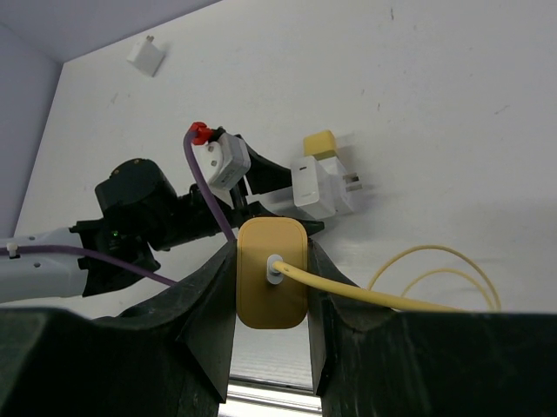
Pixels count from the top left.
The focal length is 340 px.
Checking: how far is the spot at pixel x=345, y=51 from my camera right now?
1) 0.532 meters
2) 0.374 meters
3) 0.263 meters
1
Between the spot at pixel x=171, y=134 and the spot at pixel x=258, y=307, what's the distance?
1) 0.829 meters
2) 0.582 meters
2
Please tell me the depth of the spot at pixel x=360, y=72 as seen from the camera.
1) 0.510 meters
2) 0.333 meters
1
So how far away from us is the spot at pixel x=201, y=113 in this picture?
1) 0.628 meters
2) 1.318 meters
1
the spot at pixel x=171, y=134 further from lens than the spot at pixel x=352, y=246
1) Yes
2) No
1
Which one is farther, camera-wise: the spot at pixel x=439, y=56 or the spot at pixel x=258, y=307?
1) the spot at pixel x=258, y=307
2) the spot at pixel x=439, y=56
2
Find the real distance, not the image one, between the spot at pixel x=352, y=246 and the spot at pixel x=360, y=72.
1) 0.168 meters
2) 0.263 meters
2
